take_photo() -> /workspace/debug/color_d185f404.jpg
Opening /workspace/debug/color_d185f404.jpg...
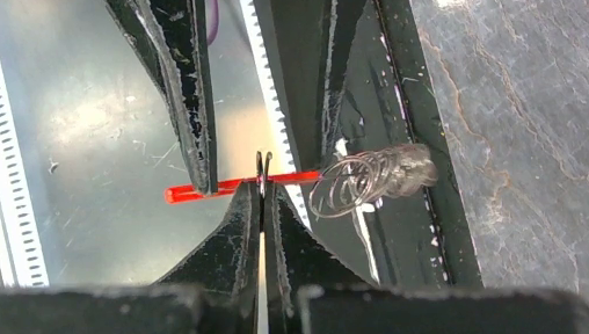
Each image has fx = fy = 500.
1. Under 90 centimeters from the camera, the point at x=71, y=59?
Yes.
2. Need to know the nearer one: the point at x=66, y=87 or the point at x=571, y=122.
point at x=571, y=122
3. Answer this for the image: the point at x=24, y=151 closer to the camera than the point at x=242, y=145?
No.
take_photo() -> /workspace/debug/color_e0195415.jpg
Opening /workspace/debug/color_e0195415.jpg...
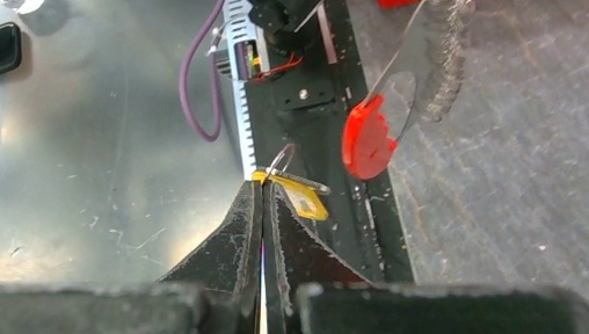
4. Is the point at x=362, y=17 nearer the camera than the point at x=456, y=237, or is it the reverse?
point at x=456, y=237
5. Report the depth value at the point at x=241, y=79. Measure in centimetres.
60.4
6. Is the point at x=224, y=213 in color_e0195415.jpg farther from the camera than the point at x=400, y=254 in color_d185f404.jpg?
Yes.
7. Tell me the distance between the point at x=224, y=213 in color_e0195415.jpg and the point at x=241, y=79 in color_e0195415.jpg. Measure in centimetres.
16.7
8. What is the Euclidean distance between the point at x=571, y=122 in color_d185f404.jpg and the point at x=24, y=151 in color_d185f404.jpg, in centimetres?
59.5
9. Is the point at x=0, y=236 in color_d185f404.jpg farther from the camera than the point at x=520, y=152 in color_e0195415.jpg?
Yes.
